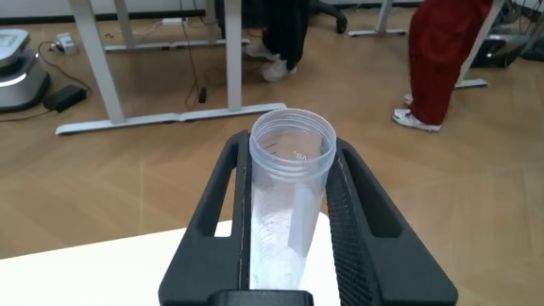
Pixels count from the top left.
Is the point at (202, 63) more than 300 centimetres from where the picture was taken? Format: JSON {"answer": false}
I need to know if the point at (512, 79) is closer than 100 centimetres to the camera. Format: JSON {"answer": false}
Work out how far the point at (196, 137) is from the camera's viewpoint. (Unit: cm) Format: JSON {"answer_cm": 153.0}
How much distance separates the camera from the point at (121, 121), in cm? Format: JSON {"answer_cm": 153.1}
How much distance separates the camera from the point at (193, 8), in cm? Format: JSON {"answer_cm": 287.0}
